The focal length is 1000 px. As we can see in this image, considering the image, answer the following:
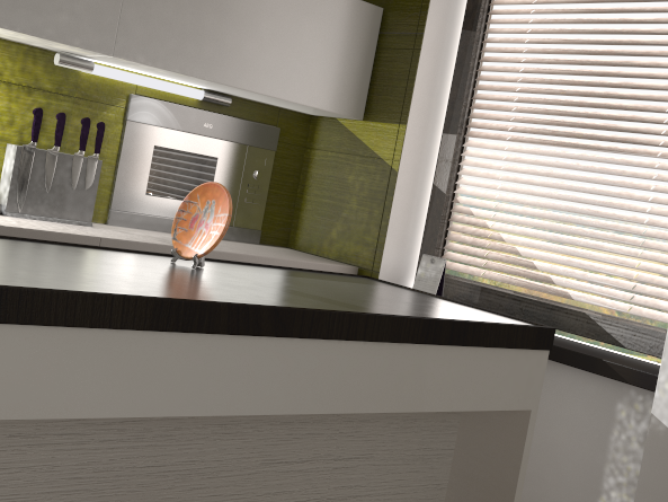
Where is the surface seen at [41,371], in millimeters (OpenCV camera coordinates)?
(-433, 178, 1505)

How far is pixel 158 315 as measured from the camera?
63.5 inches

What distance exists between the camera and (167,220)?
3.68 m

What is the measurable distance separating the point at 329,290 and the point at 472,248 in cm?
145

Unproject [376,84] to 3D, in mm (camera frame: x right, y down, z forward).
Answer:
(163, -633, 3772)

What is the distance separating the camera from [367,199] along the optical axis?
3749mm

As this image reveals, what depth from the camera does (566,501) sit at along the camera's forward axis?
297cm

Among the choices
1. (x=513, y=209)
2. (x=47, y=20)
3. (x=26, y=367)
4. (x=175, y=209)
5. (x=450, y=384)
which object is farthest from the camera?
(x=175, y=209)

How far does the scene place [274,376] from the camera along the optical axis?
1793 millimetres

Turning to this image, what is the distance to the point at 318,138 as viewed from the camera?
13.1 ft

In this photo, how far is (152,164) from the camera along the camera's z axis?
11.8 ft

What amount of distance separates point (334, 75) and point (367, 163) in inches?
14.0

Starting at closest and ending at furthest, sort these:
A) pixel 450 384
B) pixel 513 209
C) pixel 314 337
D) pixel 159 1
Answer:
pixel 314 337 → pixel 450 384 → pixel 159 1 → pixel 513 209

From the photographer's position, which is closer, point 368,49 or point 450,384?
point 450,384

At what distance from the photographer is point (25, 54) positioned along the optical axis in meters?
3.26

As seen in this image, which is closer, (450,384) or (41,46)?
(450,384)

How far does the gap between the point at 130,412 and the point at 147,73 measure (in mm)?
2121

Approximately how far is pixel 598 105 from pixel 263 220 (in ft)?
4.64

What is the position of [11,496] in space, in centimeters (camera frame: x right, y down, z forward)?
(-55, 42, 173)

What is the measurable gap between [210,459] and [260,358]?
0.34 metres

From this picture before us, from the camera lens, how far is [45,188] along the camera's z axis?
127 inches

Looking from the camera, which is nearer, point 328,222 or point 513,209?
point 513,209

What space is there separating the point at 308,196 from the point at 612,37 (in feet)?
29.0
